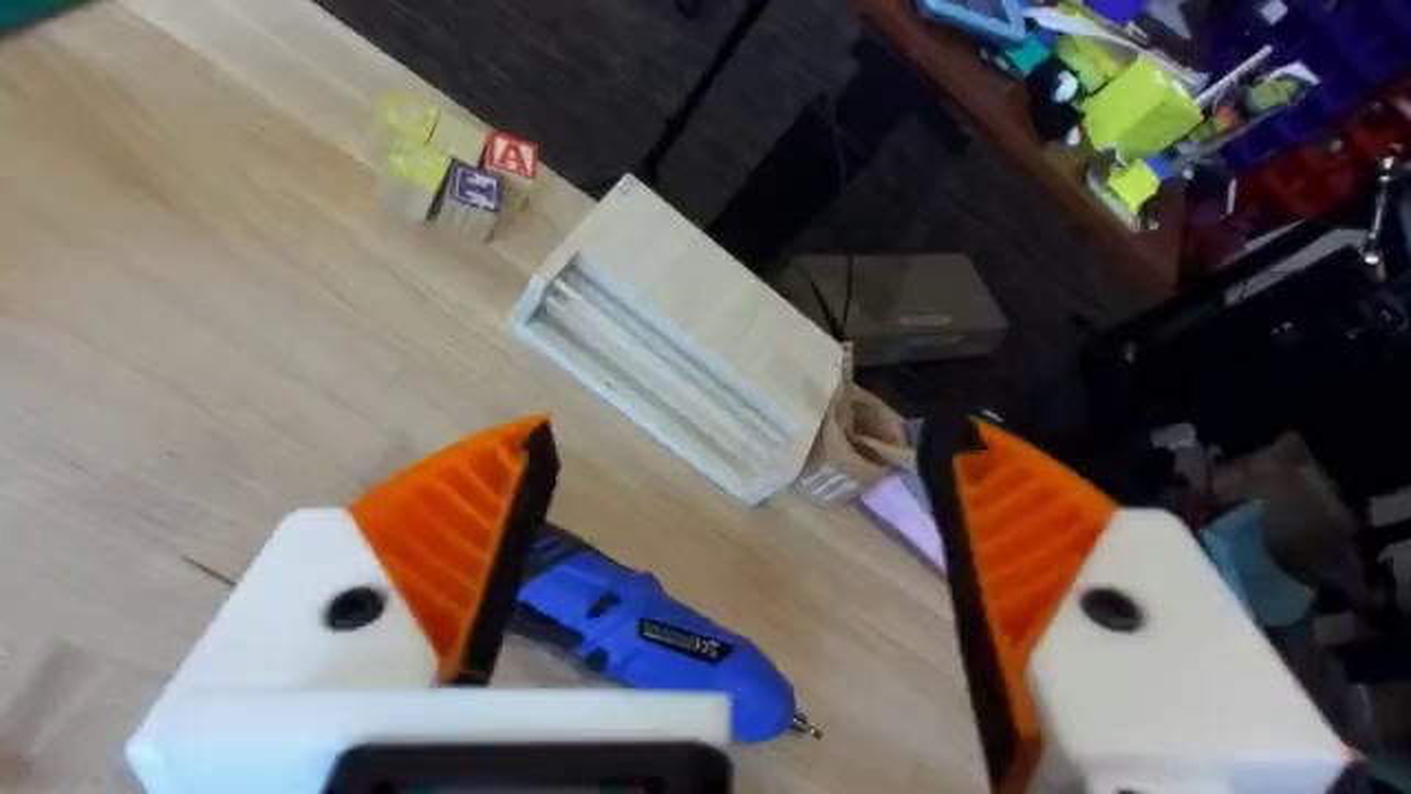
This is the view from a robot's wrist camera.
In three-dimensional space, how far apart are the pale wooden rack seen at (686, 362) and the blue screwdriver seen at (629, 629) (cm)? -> Roughly 16.4 centimeters.
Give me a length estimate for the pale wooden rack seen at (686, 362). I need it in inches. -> Roughly 7.4 inches.
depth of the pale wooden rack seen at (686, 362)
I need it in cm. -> Roughly 47.5 centimeters.
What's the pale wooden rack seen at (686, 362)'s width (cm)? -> Roughly 12.5 centimeters.
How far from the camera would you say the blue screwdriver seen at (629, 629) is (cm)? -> Roughly 37.3 centimeters.
